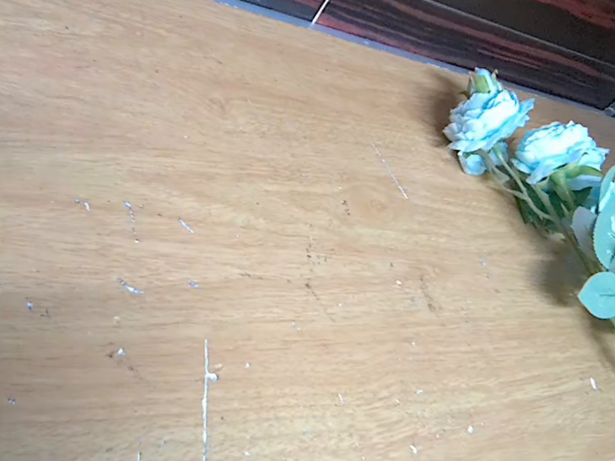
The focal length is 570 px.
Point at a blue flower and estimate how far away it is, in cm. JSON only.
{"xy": [553, 147], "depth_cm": 44.9}
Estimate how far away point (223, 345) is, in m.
0.278
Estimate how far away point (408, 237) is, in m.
0.397
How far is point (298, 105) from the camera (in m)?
0.418
